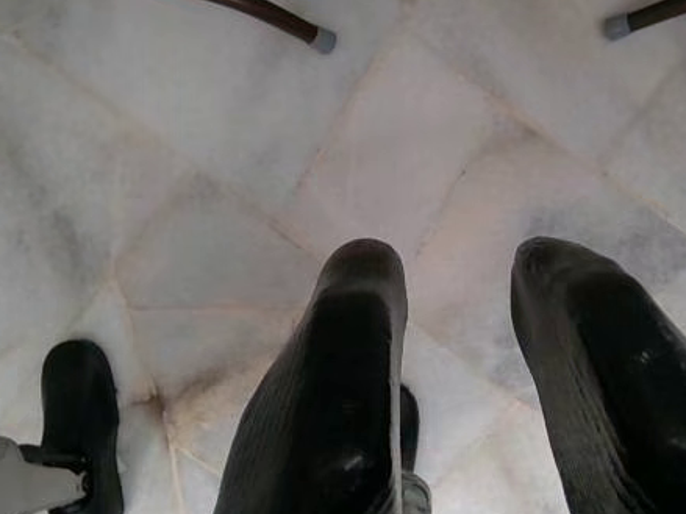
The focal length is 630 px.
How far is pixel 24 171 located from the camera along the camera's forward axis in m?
0.71

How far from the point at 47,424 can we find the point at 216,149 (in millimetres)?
319

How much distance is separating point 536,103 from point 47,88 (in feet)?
1.78

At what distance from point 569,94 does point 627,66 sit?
74 millimetres

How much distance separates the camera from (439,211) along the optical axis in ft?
2.21

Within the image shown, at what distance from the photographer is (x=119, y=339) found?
27.19 inches

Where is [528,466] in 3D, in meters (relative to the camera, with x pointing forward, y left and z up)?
(0.641, -0.189, -0.211)

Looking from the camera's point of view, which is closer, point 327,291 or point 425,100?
point 327,291

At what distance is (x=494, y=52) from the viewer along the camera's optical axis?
684mm

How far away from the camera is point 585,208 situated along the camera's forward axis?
0.66 m

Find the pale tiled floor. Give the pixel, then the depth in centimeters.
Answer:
(408, 83), 68.9 centimeters

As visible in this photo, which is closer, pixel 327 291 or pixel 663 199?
pixel 327 291

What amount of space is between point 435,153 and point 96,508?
0.48 meters

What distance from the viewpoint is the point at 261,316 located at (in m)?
0.68

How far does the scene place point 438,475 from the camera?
649 millimetres

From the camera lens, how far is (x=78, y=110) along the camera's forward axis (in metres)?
0.72

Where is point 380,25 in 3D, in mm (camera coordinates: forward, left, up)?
(698, -43, 261)
